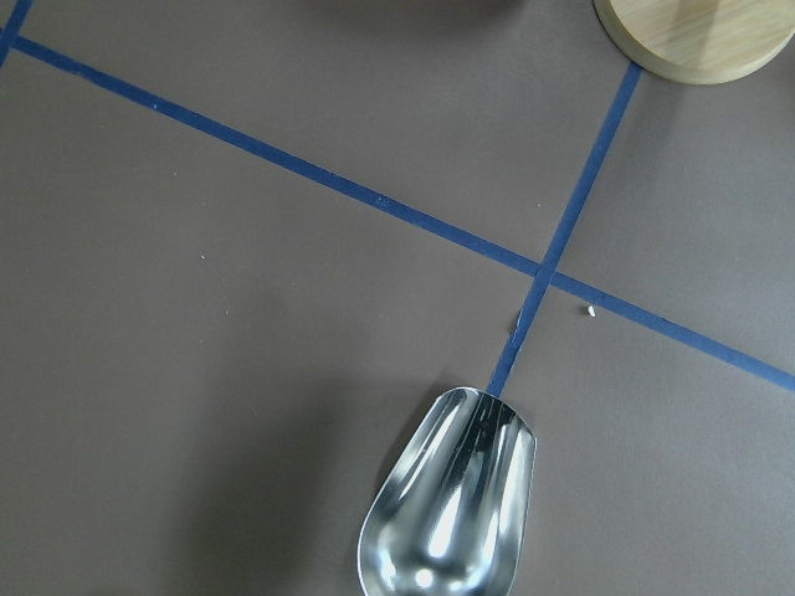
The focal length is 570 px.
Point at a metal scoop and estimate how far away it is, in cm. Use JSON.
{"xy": [442, 528], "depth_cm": 35.7}
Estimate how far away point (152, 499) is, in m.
0.380
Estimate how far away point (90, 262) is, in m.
0.385
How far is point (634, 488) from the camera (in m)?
0.386
